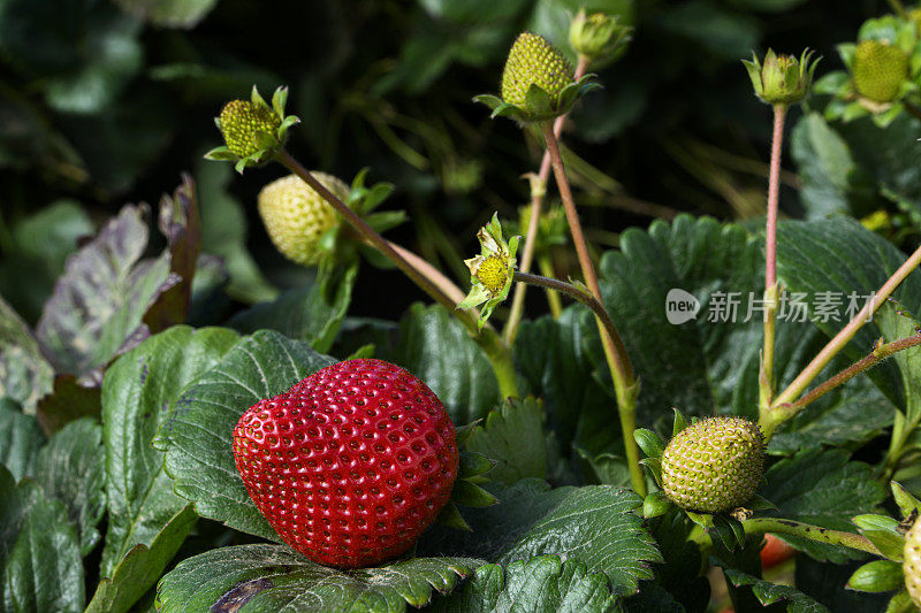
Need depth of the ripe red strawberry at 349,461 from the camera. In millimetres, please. The ripe red strawberry at 349,461 sits about 238 mm away.
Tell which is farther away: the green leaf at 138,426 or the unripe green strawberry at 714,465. Probably the green leaf.
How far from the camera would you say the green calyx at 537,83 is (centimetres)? That's 25.3 cm.
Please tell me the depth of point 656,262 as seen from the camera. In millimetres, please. Close to 313 mm.
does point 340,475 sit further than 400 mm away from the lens No
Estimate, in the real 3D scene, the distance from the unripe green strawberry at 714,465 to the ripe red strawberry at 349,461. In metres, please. 0.065 m or so.
